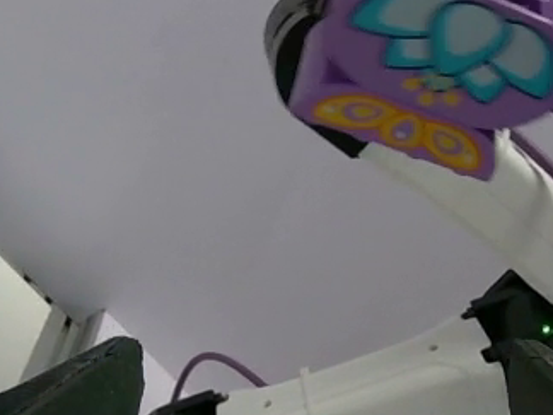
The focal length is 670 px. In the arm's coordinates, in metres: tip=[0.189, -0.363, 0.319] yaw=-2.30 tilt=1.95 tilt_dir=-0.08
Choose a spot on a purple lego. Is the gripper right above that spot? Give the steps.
Purple lego: pixel (448, 35)
Spot straight below the gripper: left of the picture
Error right in the picture ≈ -0.044 m (measured in the arm's xy plane; from this camera angle, the point appears right of the landing spot)
Error up in the picture ≈ 0.021 m
Picture right, in the arm's axes = (cos(yaw), sin(yaw)) = (cos(-2.30), sin(-2.30)) = (-0.666, -0.746)
Picture up, in the arm's axes = (-sin(yaw), cos(yaw)) = (0.746, -0.666)
Move = error right × picture right + error up × picture up = -0.044 × (-0.666, -0.746) + 0.021 × (0.746, -0.666) = (0.045, 0.019) m
Goal = tip + move = (0.189, -0.363) + (0.045, 0.019) = (0.234, -0.344) m
Length of the move = √(0.045² + 0.019²) = 0.049 m
Lined up (within 0.02 m)? 0.049 ≥ 0.02, so no
